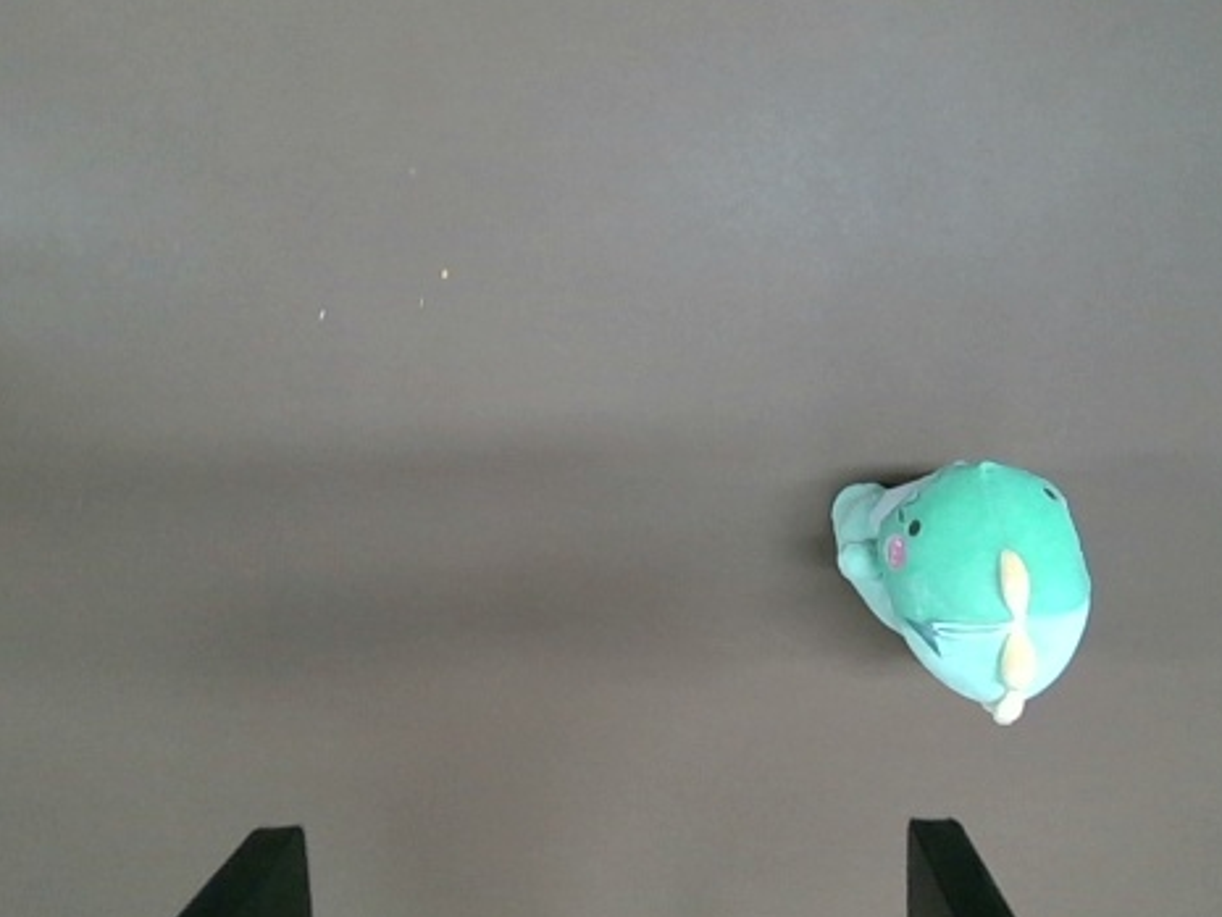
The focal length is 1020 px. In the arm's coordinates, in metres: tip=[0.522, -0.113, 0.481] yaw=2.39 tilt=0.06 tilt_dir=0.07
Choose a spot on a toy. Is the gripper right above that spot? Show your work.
Toy: at (965, 558)
Going straight down, the gripper lands at: (685, 442)
Gap right in the image ≈ 0.134 m
Gap up in the image ≈ -0.031 m
Image right, in the arm's axes = (cos(yaw), sin(yaw)) = (cos(2.39), sin(2.39)) = (-0.731, 0.683)
Image up, in the arm's axes = (-sin(yaw), cos(yaw)) = (-0.683, -0.731)
Move = gap right * image right + gap up * image up = 0.134 * (-0.731, 0.683) + (-0.031) * (-0.683, -0.731) = (-0.077, 0.114) m
Goal = tip + move = (0.522, -0.113) + (-0.077, 0.114) = (0.445, 0.001) m
Length of the move = sqrt((-0.077)^2 + 0.114^2) = 0.138 m
Lined up (within 0.02 m)? 0.138 >= 0.02, so no
